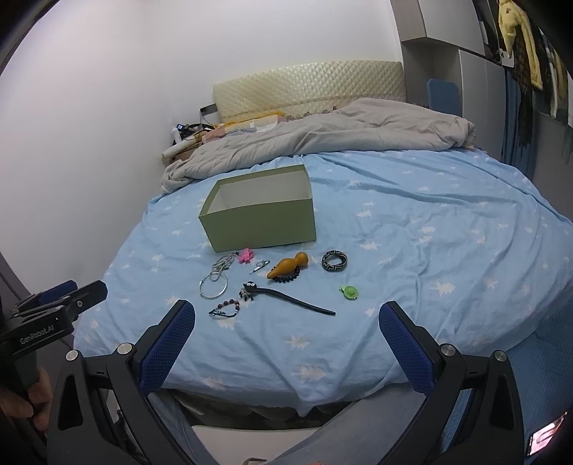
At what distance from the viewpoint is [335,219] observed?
0.525m

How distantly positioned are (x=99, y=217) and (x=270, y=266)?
1.164 metres

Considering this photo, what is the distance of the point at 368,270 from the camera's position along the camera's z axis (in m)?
0.385

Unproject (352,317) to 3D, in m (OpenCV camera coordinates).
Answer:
(0.106, 0.122, 0.316)

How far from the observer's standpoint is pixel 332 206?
0.568 meters

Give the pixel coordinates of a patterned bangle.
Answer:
[335, 260]

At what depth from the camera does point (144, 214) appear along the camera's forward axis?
0.807m

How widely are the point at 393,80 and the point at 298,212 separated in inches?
78.11

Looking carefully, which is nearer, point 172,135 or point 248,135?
point 248,135

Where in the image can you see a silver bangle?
[214,285]

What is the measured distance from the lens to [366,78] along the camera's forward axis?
147.4 cm

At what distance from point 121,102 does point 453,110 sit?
8.439 ft

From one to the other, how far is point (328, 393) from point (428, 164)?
2.686 feet

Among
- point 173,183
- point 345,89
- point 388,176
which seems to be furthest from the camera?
point 345,89

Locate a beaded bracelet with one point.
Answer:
(225,308)

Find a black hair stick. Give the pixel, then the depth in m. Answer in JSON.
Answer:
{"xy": [290, 295], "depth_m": 0.376}

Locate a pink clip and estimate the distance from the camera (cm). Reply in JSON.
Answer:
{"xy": [246, 256], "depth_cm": 46.6}

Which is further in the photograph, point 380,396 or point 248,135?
point 248,135

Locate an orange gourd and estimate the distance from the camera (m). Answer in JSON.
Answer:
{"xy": [287, 267], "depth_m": 0.404}

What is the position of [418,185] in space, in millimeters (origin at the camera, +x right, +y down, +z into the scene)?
(412, -165, 576)

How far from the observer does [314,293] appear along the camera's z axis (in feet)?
1.221

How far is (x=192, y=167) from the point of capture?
3.020ft

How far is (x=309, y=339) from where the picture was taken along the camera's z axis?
0.304 metres
